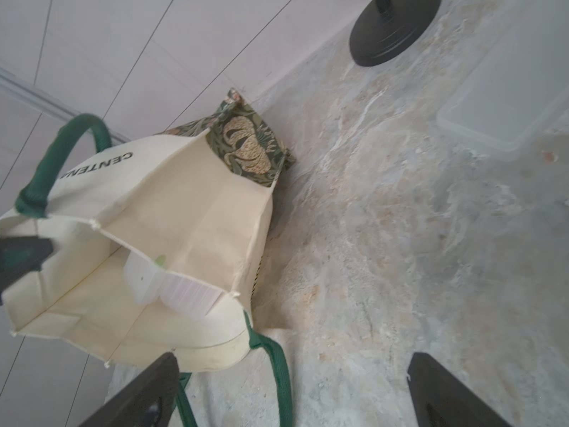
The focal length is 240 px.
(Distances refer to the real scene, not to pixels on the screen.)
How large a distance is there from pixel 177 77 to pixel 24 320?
459 mm

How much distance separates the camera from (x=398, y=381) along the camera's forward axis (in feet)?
0.606

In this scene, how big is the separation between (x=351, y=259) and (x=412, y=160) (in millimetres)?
114

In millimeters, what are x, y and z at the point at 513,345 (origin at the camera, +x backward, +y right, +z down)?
(-149, 152, 81)

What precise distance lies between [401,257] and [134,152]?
28.0cm

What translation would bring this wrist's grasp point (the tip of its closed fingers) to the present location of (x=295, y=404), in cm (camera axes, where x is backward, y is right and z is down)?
(-14.4, 0.7, 12.8)

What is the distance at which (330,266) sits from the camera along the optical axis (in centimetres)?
26.5

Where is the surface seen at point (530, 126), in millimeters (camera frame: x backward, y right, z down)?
(-184, 195, -64)

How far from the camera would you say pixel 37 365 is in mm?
531

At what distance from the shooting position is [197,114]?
603mm

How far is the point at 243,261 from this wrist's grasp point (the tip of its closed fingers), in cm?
14.1

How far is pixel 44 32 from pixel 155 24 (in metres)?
0.228

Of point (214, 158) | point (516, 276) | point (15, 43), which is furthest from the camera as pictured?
point (15, 43)

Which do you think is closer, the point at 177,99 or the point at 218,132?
the point at 218,132

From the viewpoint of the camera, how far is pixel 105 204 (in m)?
0.189

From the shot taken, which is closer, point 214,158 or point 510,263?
point 510,263

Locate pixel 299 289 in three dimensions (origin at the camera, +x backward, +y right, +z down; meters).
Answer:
(-0.282, 0.019, 0.086)

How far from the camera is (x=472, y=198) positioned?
19.4cm

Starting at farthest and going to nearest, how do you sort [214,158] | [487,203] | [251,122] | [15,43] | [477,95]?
[15,43] → [251,122] → [214,158] → [477,95] → [487,203]

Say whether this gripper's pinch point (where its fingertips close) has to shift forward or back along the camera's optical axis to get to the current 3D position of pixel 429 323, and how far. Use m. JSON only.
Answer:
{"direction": "forward", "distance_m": 0.091}

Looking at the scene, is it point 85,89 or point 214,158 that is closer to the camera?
point 214,158

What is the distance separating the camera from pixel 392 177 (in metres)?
0.251

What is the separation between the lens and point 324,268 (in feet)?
0.885

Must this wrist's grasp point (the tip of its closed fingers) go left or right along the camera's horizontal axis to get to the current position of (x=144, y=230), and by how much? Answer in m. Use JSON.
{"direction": "left", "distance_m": 0.116}

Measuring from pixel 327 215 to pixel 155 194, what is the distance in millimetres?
184

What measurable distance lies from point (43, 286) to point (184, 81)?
1.395 ft

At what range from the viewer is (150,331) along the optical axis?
1.144 ft
